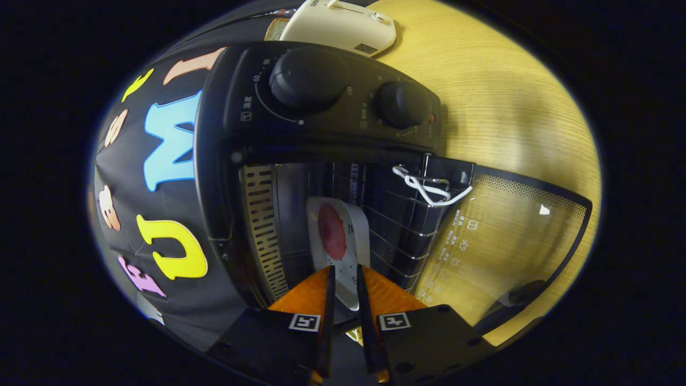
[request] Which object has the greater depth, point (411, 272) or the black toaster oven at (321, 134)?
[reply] point (411, 272)
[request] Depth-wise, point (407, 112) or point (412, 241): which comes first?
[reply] point (407, 112)
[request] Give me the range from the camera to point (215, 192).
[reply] 6.2 centimetres
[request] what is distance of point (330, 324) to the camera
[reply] 6.3 centimetres
